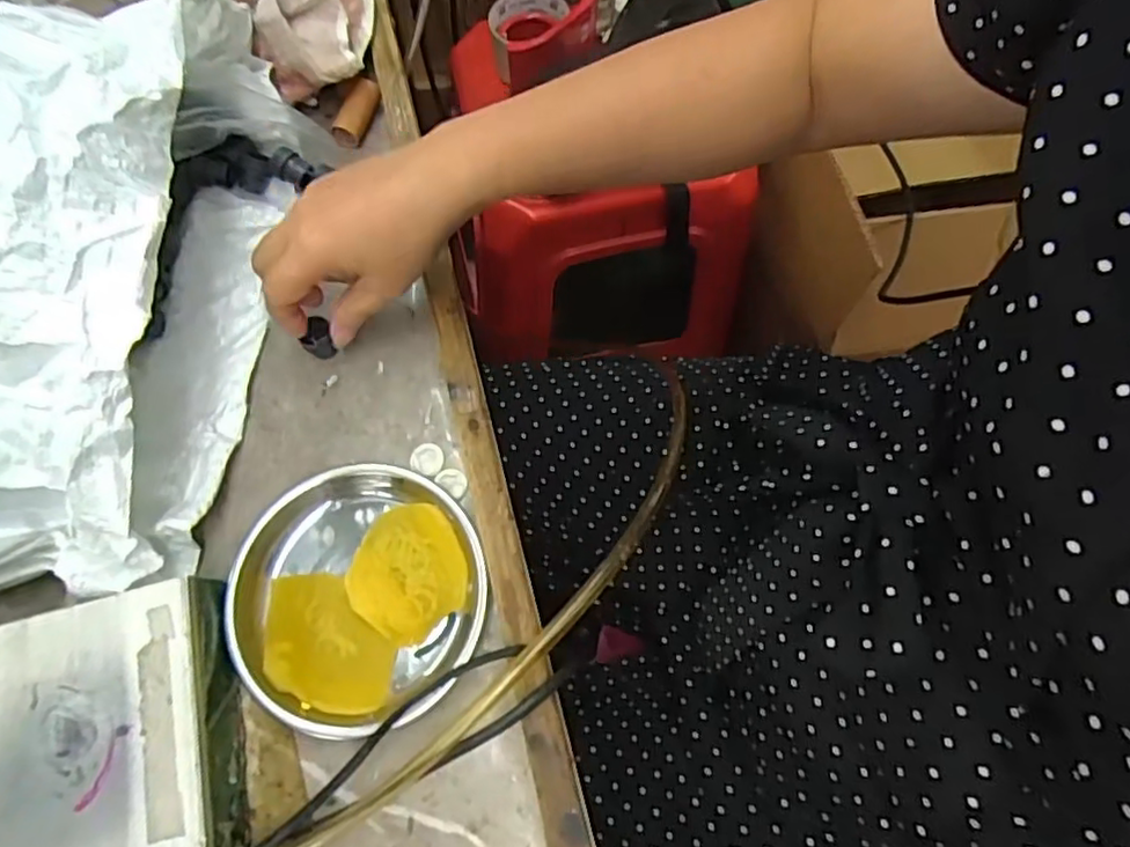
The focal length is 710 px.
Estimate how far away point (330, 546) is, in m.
0.364
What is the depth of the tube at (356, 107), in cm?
50.4
